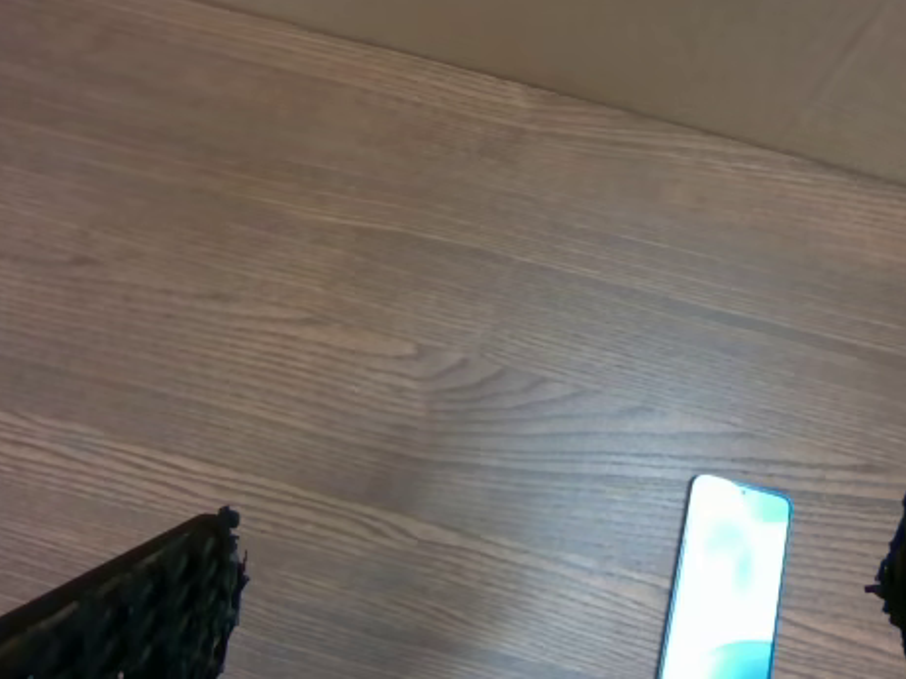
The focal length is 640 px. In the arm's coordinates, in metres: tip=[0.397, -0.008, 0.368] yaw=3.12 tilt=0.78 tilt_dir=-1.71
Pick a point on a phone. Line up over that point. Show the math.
Phone: pixel (732, 552)
Spot straight below the gripper: (481, 538)
Gap right in the picture ≈ 0.180 m
Gap up in the picture ≈ -0.008 m
Picture right, in the arm's axes = (cos(yaw), sin(yaw)) = (cos(3.12), sin(3.12)) = (-1.000, 0.022)
Picture up, in the arm's axes = (-sin(yaw), cos(yaw)) = (-0.022, -1.000)
Move = gap right × picture right + gap up × picture up = 0.180 × (-1.000, 0.022) + (-0.008) × (-0.022, -1.000) = (-0.180, 0.012) m
Target = tip + move = (0.397, -0.008) + (-0.180, 0.012) = (0.217, 0.004) m
Length of the move = √((-0.180)² + 0.012²) = 0.180 m
Lined up already (within 0.02 m)? 0.180 ≥ 0.02, so no
